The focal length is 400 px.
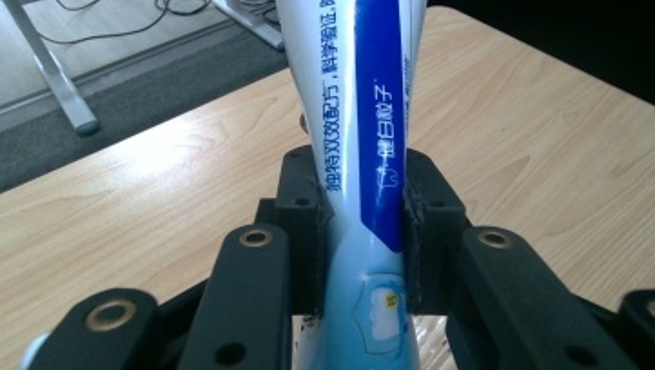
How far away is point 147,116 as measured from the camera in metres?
1.218

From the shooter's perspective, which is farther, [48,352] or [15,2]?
[15,2]

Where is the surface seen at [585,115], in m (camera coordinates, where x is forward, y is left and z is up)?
(0.349, -0.230, 0.062)

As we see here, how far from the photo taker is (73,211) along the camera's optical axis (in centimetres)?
27.1

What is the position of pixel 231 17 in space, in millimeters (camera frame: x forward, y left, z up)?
(1598, 391, 683)

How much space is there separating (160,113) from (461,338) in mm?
1304

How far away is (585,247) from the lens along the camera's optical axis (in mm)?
260

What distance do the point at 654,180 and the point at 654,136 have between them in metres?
0.056

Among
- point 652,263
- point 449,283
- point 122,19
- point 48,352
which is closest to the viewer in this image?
point 48,352

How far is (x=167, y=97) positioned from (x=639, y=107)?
124.5 cm

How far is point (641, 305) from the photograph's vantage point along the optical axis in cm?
6.1

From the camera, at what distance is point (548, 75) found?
1.267 feet

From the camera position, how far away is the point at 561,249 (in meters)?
0.259

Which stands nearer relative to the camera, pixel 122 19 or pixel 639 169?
pixel 639 169

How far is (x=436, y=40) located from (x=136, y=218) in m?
0.340

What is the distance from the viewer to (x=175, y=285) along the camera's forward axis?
0.238 metres

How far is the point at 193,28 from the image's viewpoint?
1.539 meters

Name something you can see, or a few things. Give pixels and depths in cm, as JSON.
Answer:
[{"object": "blue-and-white toothpaste tube", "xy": [356, 104], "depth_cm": 8.7}]
